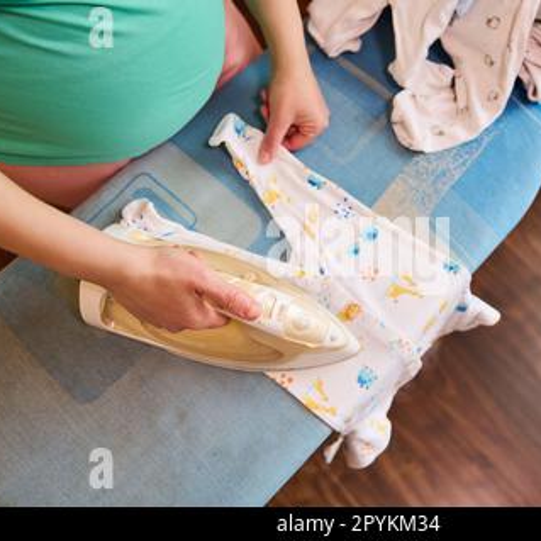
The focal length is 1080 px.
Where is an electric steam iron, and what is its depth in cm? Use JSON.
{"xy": [236, 341], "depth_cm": 102.8}
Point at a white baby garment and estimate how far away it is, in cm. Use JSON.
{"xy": [346, 285], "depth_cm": 106.4}
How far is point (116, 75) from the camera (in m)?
0.955
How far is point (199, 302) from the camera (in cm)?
99.2
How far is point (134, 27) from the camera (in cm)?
94.1
